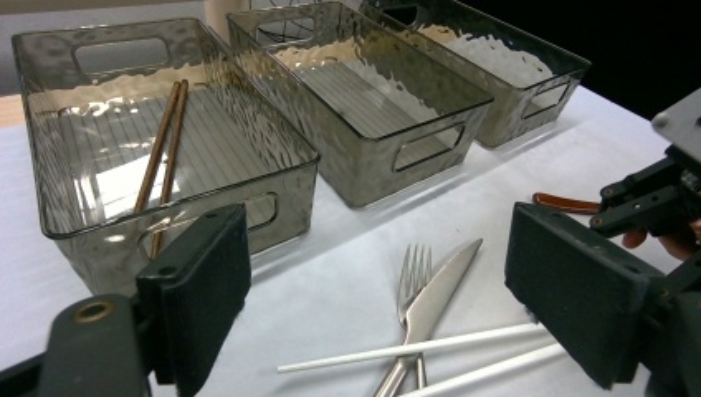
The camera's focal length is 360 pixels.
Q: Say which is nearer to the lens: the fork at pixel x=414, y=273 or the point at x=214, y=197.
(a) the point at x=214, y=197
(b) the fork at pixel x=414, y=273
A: (a) the point at x=214, y=197
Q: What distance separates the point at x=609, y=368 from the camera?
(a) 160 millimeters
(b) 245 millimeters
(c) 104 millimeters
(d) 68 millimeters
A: (d) 68 millimeters
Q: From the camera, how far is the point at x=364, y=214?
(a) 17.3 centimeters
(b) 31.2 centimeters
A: (b) 31.2 centimeters
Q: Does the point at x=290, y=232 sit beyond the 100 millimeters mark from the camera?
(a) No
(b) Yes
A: (b) Yes
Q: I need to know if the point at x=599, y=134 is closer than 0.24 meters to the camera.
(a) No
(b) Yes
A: (a) No
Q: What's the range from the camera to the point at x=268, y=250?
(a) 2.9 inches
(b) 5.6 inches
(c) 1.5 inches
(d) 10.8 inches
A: (d) 10.8 inches
